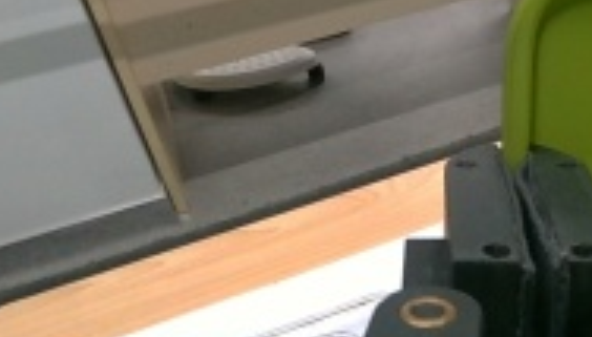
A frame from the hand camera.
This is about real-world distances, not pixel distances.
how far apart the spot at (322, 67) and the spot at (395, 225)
Just about 1.657 m.

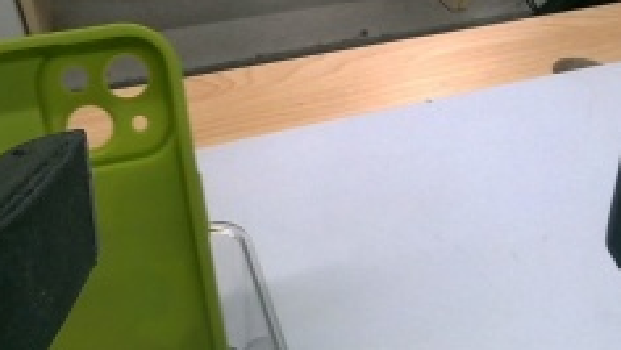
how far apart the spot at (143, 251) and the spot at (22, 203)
Just about 0.105 m.

